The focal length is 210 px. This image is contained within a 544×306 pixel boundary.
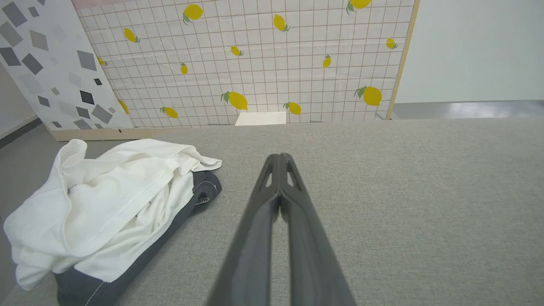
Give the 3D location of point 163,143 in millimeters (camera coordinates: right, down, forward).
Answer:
(-163, -3, 318)

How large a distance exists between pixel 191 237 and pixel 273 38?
2.361 feet

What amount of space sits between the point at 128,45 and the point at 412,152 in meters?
0.998

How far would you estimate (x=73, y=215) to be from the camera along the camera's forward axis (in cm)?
20.3

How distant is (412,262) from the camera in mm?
194

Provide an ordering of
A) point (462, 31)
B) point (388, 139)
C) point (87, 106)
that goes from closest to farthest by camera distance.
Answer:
point (388, 139) < point (462, 31) < point (87, 106)

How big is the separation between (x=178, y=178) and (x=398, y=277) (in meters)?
0.263

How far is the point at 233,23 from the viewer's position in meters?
0.735

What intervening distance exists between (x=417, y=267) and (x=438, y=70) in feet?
3.577

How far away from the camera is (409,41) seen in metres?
0.725

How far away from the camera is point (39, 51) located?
2.710ft

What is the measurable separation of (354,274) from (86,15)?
1.121 meters

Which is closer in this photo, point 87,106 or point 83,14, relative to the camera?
point 83,14

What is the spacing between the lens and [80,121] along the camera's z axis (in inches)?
40.69

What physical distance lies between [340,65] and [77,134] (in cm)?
134.1

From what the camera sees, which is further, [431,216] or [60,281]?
[431,216]

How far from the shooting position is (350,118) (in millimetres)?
902

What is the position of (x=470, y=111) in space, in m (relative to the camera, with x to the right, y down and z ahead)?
(0.989, -0.167, 1.005)

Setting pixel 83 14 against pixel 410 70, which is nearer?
pixel 83 14

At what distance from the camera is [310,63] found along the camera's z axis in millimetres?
797

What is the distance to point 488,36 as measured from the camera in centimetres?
84.4

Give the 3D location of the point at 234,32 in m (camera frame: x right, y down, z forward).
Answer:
(-0.131, -0.410, 0.751)

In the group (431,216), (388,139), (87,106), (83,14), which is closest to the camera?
(431,216)
